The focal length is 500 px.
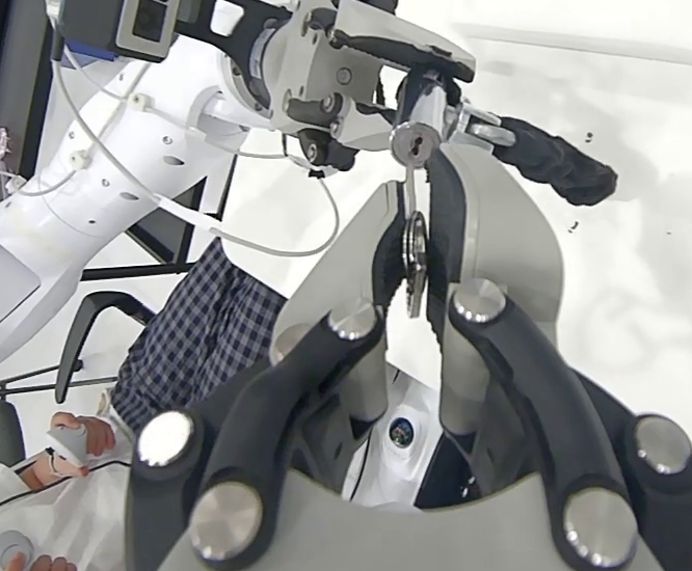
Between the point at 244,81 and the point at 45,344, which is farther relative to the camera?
the point at 45,344

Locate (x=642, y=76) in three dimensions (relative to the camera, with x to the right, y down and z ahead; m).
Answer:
(0.248, -0.172, 0.358)

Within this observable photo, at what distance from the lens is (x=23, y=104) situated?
0.93 m

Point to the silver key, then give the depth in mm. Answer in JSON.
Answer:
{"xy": [411, 243], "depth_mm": 116}

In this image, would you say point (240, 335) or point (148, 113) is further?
point (240, 335)

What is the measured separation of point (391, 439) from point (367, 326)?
0.84 metres

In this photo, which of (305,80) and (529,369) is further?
(305,80)

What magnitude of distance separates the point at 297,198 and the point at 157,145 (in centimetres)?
27.9

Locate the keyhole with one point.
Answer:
(418, 145)

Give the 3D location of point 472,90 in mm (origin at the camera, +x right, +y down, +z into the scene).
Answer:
(124, -196, 468)

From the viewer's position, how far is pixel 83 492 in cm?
87.4

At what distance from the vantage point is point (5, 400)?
86.30 inches

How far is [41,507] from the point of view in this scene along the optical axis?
85.3 cm

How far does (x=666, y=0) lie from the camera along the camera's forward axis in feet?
1.02

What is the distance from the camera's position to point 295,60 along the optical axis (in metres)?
0.24

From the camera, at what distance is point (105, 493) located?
87.8 cm

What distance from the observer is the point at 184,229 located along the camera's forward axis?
1.16m

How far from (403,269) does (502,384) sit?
0.05 m

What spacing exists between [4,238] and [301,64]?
335 mm
